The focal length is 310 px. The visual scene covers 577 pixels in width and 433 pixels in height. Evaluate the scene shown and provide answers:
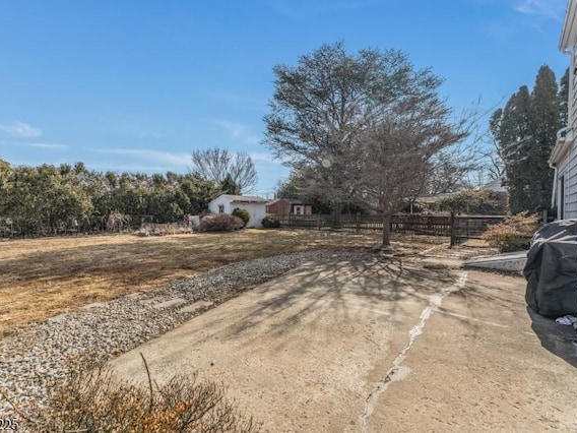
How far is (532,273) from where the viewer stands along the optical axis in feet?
14.4

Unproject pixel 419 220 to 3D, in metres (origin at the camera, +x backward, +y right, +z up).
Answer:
(-15.65, 6.52, -0.17)

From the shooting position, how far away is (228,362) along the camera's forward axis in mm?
2919

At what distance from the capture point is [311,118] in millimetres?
17544

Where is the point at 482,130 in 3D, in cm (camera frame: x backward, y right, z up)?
(-969, 598, 266)

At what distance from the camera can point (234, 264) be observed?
802 cm

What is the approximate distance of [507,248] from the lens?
345 inches

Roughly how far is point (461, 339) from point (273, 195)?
38.1 meters

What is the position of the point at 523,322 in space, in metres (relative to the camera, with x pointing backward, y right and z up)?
(-3.95, 2.97, -1.34)

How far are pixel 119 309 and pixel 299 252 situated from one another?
6.36m

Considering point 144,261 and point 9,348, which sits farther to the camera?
point 144,261

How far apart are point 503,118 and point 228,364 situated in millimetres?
22176

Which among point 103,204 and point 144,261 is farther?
point 103,204

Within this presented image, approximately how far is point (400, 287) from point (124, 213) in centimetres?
1847

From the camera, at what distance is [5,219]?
15.4m

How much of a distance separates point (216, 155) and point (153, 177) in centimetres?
1523

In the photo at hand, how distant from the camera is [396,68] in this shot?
16152mm

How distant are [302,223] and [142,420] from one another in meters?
20.9

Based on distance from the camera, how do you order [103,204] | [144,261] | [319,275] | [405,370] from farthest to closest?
[103,204], [144,261], [319,275], [405,370]

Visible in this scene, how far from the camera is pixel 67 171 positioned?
59.8ft

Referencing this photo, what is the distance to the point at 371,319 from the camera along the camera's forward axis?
13.2ft

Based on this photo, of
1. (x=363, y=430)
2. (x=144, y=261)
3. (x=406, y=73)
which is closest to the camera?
(x=363, y=430)

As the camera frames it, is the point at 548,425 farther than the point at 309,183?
No
